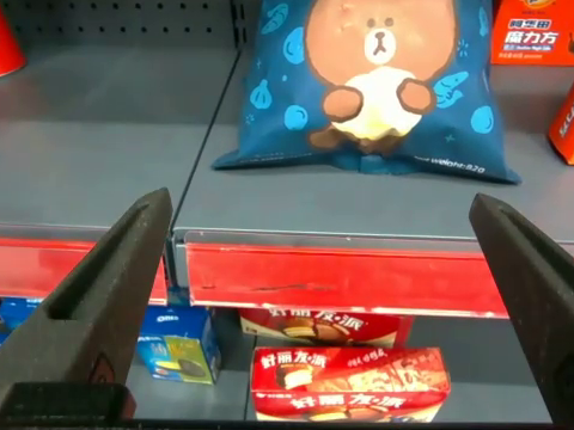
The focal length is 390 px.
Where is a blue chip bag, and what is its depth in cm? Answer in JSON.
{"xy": [371, 100], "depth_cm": 22.2}
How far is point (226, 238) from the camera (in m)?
0.24
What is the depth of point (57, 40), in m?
0.45
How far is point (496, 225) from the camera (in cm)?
10.9
